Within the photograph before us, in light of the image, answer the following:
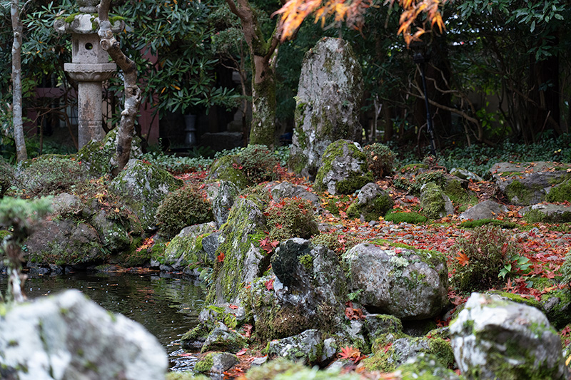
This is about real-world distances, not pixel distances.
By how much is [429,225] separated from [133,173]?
6.24 m

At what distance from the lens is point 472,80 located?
20.4 metres

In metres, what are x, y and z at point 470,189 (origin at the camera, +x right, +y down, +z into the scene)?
(3.69, -0.01, 11.27)

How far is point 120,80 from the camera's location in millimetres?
17562

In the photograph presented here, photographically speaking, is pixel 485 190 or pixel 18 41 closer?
pixel 485 190

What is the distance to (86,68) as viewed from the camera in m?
14.6

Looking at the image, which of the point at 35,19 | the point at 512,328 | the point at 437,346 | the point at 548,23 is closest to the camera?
the point at 512,328

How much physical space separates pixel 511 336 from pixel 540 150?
12585mm

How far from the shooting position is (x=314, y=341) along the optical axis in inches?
227

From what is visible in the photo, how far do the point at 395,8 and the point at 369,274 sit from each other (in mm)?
9329

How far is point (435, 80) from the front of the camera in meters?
17.3

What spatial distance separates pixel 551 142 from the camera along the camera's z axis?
47.7ft

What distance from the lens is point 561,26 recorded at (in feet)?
46.4

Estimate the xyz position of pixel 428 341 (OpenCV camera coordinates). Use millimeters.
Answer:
(1293, 1373, 5109)

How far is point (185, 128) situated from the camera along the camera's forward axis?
72.7 feet

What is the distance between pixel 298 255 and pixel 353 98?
767cm

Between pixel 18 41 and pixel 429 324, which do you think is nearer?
pixel 429 324

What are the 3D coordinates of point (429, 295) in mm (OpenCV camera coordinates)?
(1544, 1134, 6074)

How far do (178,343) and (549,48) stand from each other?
37.4 feet

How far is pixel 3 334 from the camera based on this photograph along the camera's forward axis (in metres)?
2.57

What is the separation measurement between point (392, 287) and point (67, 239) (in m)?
7.01

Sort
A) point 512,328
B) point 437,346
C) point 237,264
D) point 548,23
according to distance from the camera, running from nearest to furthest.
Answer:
1. point 512,328
2. point 437,346
3. point 237,264
4. point 548,23

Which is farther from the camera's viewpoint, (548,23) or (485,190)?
(548,23)
